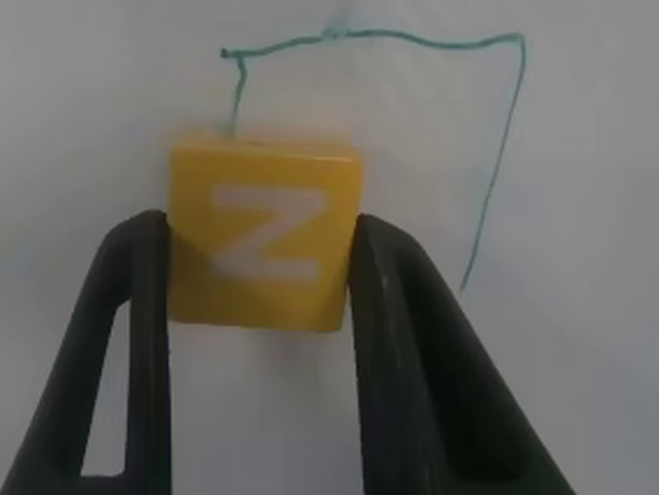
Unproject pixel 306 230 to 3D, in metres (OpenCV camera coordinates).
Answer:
(-0.004, -0.003, 0.125)

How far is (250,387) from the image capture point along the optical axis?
0.16 m

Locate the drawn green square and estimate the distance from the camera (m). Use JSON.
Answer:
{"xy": [479, 128], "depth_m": 0.140}

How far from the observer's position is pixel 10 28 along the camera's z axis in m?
0.12

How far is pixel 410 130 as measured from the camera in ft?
0.46

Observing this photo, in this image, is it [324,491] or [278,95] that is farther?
[324,491]

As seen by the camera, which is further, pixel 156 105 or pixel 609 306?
pixel 609 306

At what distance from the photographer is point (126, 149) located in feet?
0.44

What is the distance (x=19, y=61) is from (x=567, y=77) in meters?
0.10

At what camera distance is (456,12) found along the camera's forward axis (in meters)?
0.13

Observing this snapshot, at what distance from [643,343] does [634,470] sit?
0.108ft

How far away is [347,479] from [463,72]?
0.09 metres

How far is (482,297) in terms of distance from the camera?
154mm

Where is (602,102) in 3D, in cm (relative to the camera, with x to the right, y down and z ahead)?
(4.6, -2.5, 14.1)

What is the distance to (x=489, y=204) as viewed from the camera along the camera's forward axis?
14.6 cm

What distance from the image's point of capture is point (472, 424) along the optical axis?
0.10 m

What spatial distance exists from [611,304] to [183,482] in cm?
9.7
